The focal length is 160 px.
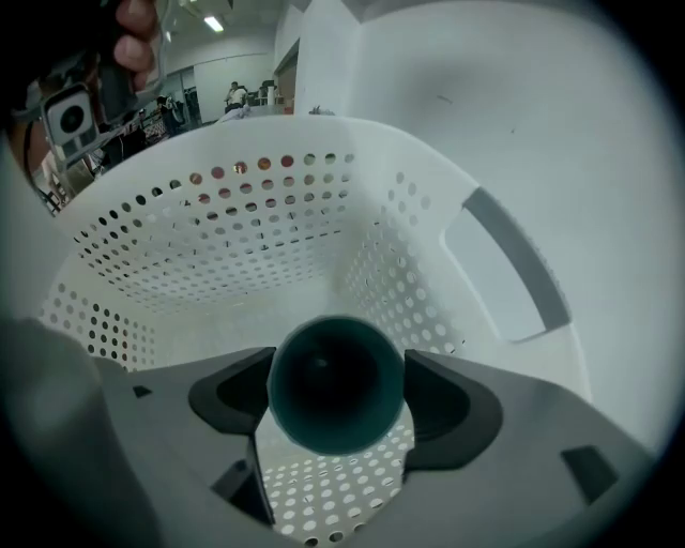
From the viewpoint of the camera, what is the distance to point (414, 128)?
0.341 m

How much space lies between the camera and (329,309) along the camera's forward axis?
0.238 meters

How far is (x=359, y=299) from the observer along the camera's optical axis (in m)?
0.239

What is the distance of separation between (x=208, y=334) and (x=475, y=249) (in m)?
0.524

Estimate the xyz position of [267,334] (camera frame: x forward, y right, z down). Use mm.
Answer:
(208, -106, 93)

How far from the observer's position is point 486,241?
266mm

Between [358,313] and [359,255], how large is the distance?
0.093 meters

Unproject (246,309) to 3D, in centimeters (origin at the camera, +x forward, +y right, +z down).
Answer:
(21.5, -14.0, 6.1)

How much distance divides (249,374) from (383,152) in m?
0.173

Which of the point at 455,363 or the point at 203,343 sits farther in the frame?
the point at 203,343

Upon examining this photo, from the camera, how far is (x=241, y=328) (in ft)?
0.671

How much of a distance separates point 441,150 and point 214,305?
553mm

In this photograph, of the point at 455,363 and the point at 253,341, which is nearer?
the point at 455,363

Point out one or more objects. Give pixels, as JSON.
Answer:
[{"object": "basket wall", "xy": [214, 237]}, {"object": "cup", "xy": [335, 385]}]

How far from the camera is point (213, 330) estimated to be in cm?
19.4

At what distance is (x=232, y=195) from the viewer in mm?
112

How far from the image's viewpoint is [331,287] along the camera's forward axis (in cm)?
25.3
